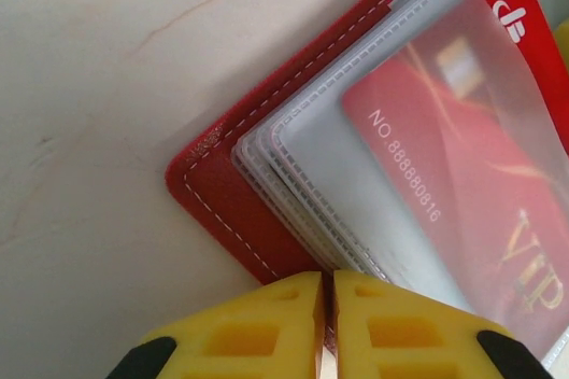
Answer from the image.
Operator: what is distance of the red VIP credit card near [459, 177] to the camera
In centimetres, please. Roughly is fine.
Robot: Estimated at 9 cm.
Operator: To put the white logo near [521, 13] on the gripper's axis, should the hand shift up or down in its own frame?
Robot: You'd move up.
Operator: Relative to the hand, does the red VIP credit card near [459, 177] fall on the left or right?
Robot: I'm going with right.
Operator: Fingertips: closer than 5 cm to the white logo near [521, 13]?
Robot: Nope.
